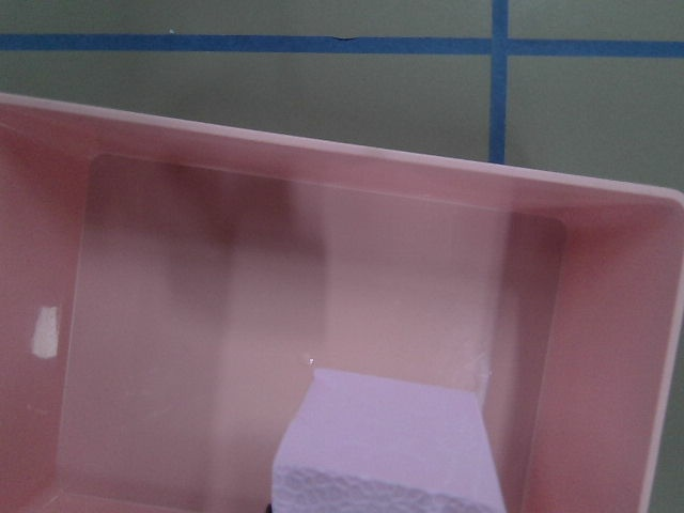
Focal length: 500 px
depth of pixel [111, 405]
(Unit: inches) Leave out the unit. 12.5
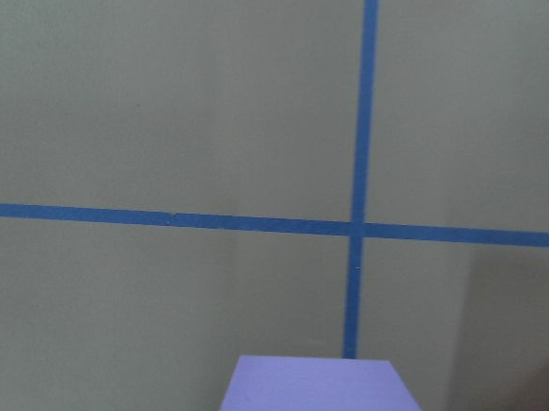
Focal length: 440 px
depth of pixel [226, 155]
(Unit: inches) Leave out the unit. 12.7
